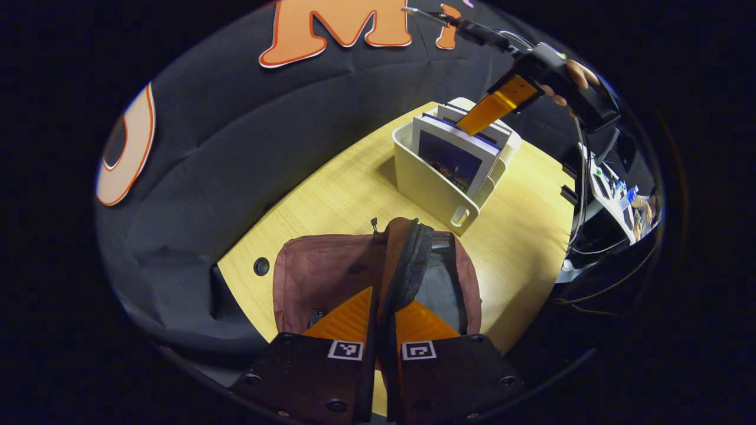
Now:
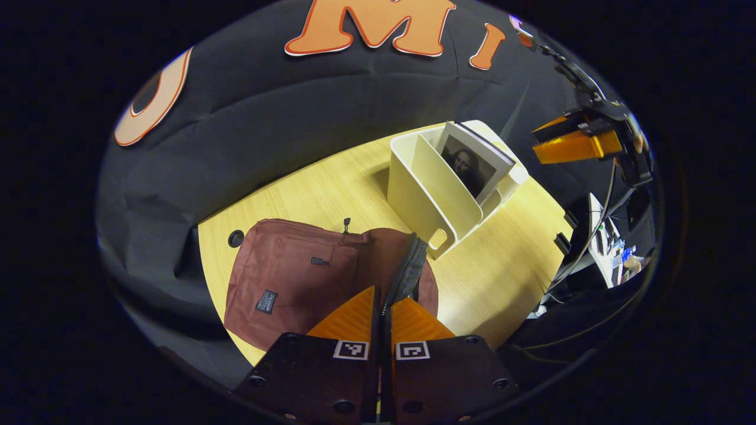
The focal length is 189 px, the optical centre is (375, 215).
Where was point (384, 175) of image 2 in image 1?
[390, 167]
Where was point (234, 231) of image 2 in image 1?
[257, 259]
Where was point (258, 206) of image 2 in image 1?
[272, 228]
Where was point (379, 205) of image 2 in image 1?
[392, 197]
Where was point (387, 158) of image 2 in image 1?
[387, 150]
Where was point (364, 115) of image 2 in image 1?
[351, 114]
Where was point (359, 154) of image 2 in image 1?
[356, 153]
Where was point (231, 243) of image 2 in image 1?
[258, 272]
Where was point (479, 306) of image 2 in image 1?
[514, 271]
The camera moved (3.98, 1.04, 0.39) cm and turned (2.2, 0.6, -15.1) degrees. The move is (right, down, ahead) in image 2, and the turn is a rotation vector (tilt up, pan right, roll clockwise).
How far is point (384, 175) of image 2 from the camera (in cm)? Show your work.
Match in image 1: (390, 167)
Lens distortion: too large to triangulate
Depth ~ 53.2 cm
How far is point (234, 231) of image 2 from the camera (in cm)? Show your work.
Match in image 1: (257, 259)
Lens distortion: too large to triangulate
Depth ~ 41.1 cm
